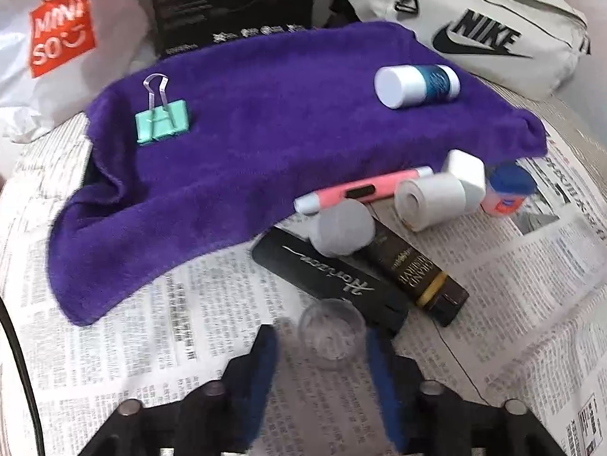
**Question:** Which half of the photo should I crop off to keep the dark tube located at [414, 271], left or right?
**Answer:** left

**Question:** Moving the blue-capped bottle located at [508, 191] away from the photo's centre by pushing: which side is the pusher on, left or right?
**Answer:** left

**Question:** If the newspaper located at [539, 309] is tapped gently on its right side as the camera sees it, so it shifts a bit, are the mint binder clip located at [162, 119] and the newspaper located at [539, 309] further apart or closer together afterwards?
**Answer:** closer together

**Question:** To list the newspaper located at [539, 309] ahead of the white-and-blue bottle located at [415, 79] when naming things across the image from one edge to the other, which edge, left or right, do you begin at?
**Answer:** right

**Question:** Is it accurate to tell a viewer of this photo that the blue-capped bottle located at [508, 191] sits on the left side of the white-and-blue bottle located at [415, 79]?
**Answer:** no

